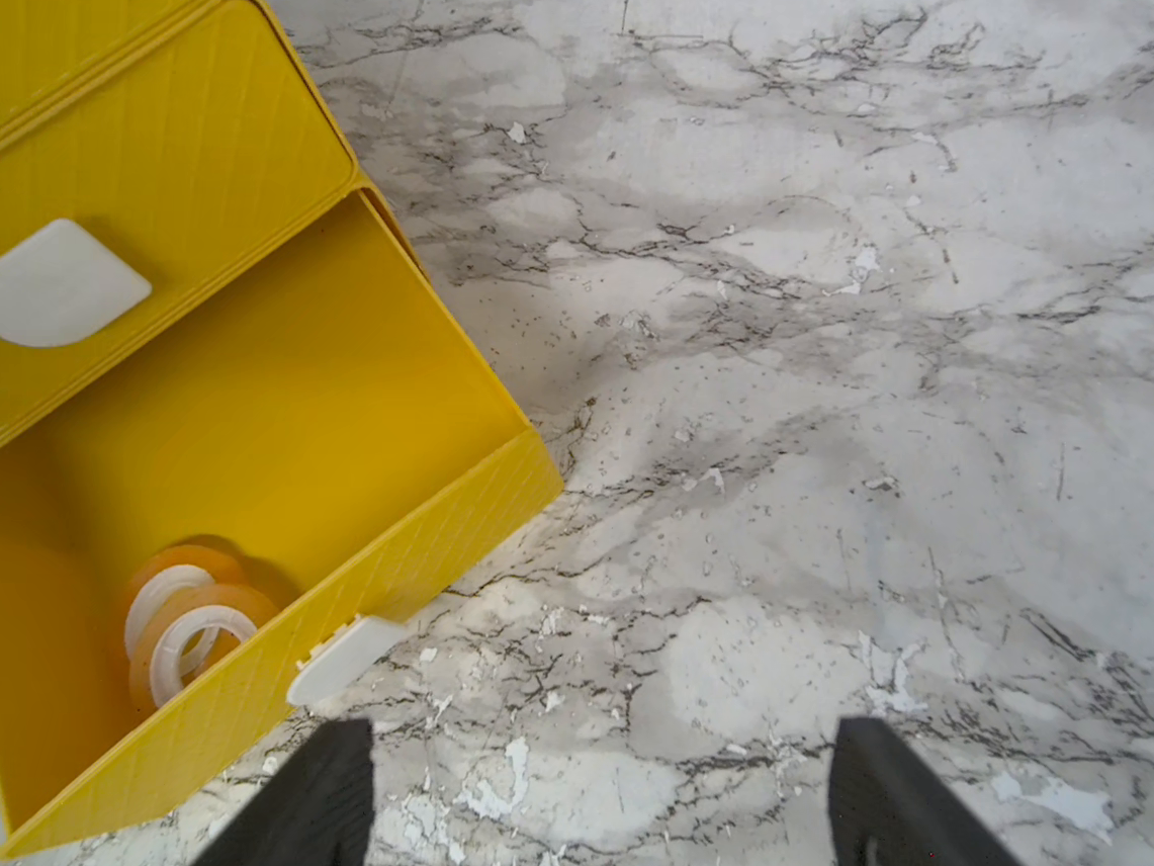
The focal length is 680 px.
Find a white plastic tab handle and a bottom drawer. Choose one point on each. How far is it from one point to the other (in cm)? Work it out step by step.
White plastic tab handle: at (54, 290), depth ≈ 19.4 cm
Bottom drawer: at (317, 429), depth ≈ 29.3 cm
Difference across the image ≈ 5.7 cm
Depth difference = 29.3 − 19.4 = 9.9 cm
Total distance = √(difference across the image² + depth difference²) = √(5.7² + 9.9²) = 11.4 cm
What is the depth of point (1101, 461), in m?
0.244
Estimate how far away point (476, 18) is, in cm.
38.6
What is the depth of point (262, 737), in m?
0.250
